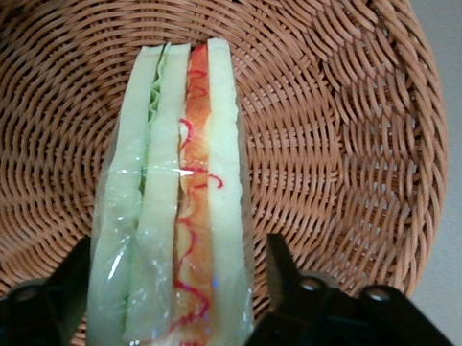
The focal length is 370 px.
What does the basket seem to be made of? Woven wicker
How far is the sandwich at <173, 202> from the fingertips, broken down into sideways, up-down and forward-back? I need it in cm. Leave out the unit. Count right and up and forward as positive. -0.9, 3.0, -3.1
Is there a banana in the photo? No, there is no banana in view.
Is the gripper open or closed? Open
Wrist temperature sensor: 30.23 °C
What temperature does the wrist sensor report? 30.23 °C
